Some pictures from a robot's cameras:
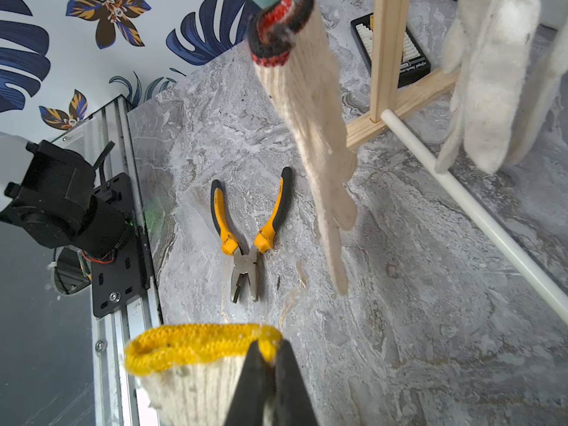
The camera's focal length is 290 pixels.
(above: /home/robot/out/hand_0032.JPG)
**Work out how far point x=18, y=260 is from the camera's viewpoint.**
Roughly 434 millimetres.

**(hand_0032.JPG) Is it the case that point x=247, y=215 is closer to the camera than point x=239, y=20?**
Yes.

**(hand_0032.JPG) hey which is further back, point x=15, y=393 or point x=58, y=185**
Point x=15, y=393.

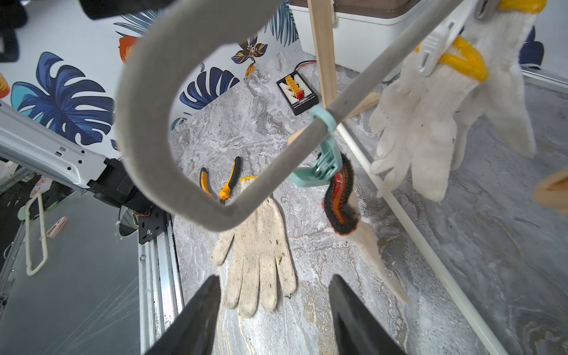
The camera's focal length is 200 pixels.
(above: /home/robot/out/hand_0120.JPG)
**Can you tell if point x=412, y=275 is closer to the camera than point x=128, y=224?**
Yes.

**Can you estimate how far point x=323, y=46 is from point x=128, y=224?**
Roughly 588 millimetres.

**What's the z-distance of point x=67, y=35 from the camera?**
Roughly 485 millimetres.

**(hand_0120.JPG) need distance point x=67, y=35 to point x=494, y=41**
Roughly 784 millimetres.

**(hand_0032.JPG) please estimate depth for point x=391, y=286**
Roughly 288 millimetres.

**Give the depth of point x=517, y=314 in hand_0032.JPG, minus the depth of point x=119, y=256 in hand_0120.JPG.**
-214 millimetres.

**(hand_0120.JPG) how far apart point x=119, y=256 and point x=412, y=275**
Roughly 594 millimetres.

